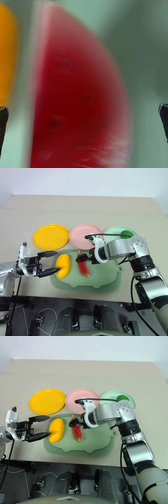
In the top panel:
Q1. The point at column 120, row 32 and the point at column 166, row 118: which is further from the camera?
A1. the point at column 120, row 32

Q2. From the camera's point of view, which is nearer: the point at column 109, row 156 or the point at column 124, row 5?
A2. the point at column 109, row 156

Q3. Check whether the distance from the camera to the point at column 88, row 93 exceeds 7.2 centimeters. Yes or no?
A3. yes

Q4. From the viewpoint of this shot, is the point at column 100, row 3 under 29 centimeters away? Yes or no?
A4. yes

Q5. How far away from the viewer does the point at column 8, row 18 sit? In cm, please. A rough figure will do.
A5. about 13 centimeters

